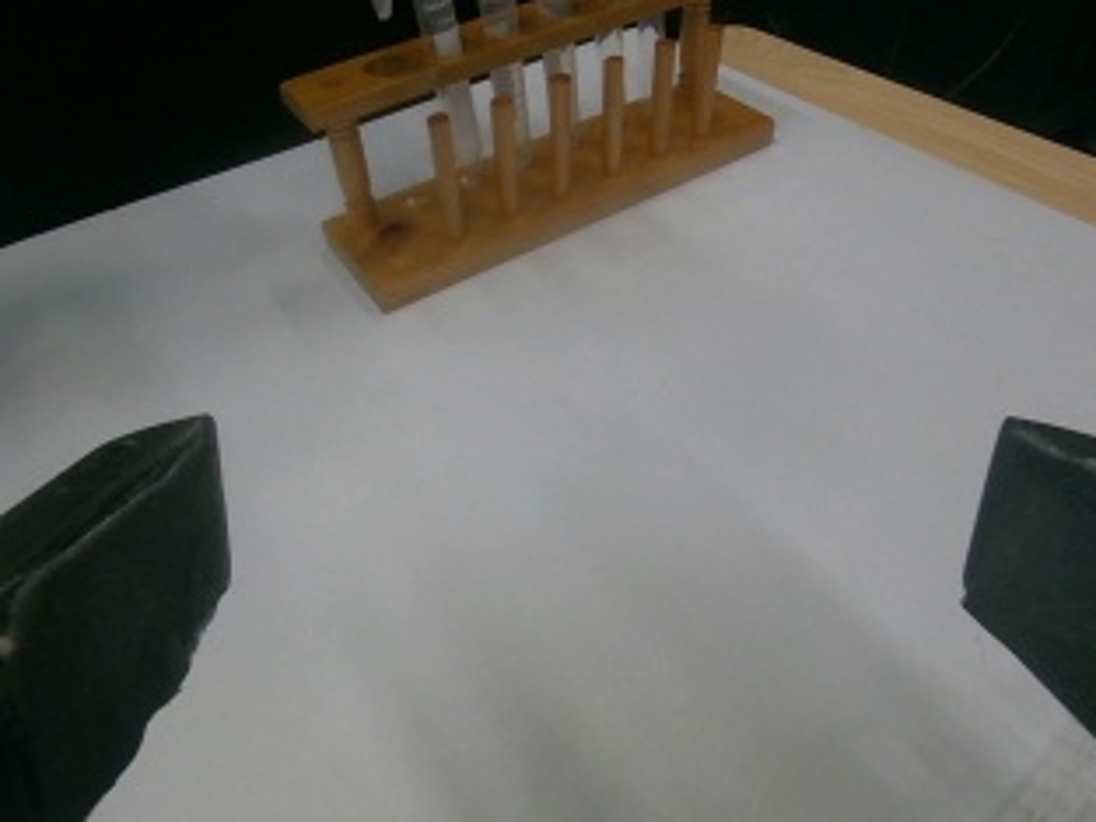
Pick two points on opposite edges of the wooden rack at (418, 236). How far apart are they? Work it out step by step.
Real size ≈ 20.0 cm
Opposite edges: (345, 193), (717, 69)
Apparent size = √((717 - 345)² + (193 - 69)²) = 392 px
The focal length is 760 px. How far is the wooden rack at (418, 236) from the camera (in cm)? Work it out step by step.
Depth = focal length · real size / apparent size = 760 · 20.0 / 392 = 38.8 cm
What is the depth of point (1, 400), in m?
0.321
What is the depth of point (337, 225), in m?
0.368
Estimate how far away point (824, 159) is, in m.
0.405
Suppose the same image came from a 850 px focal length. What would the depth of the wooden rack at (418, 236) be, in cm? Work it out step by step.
Depth = focal length · real size / apparent size = 850 · 20.0 / 392 = 43.4 cm
